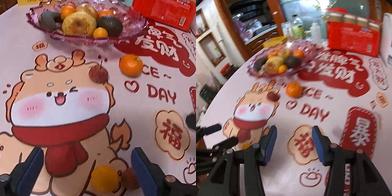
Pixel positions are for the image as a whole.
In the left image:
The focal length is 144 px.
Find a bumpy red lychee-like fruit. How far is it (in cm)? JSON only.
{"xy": [98, 74], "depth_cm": 23.0}
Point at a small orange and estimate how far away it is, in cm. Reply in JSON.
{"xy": [105, 178], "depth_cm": 15.1}
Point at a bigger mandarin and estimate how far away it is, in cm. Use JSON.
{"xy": [130, 65], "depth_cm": 23.7}
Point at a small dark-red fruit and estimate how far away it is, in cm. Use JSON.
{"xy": [130, 179], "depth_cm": 15.4}
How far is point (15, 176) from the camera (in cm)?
7.2
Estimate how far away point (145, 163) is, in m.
0.087
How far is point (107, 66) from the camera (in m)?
0.269
